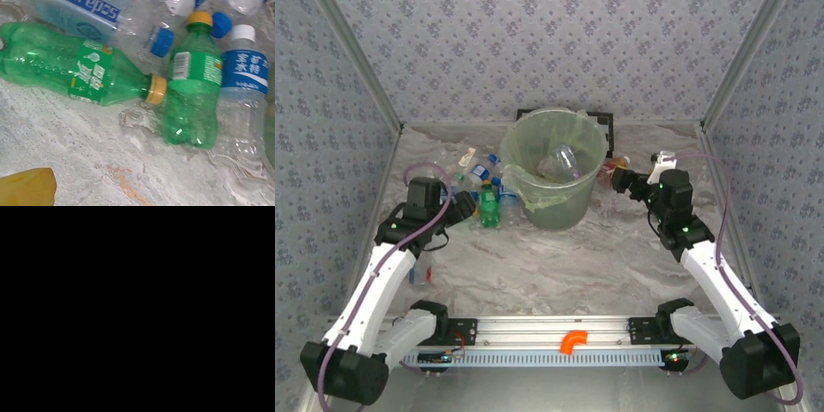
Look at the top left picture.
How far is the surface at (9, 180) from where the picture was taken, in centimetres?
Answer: 8.5 cm.
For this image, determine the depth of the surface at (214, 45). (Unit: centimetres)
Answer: 26.1 cm.
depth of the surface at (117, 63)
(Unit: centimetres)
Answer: 22.8 cm.
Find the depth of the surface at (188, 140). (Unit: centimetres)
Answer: 23.7 cm.
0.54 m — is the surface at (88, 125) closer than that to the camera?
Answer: Yep.
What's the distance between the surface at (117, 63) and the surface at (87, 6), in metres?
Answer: 0.062 m.
